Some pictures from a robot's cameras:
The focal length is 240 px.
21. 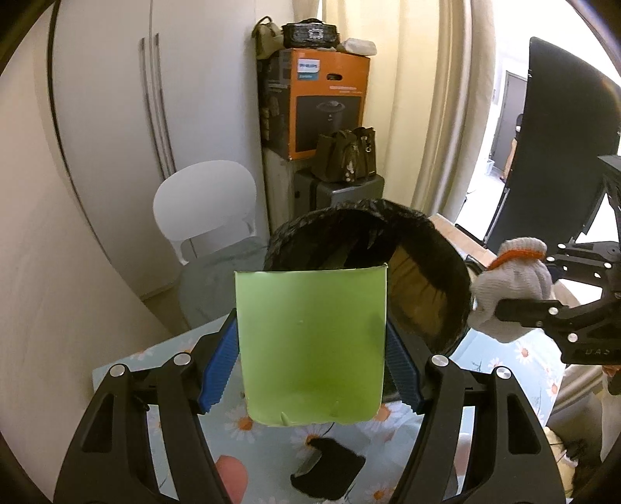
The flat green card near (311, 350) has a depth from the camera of 4.1 inches.
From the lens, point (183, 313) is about 27.6 inches away.
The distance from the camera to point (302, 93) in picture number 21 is 32.9 inches.
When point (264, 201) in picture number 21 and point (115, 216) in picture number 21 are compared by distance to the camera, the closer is point (115, 216) in picture number 21.
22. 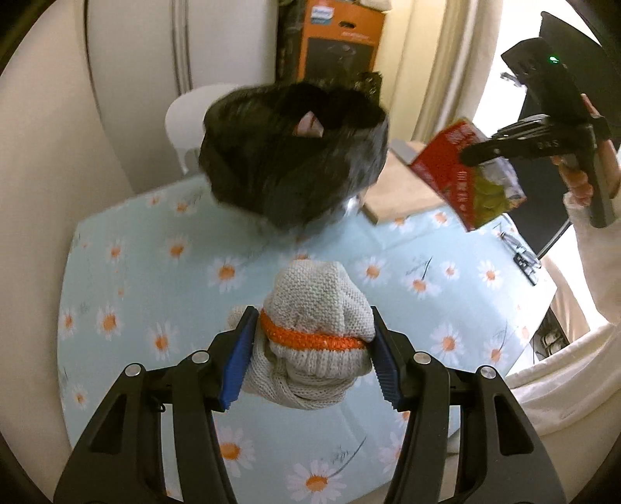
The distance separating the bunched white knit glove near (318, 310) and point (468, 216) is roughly 8.0 inches.
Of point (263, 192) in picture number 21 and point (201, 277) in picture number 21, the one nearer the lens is point (201, 277) in picture number 21.
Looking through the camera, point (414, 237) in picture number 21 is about 12.6 inches away.
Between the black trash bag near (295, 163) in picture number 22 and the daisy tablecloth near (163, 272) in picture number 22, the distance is 9.8 inches.
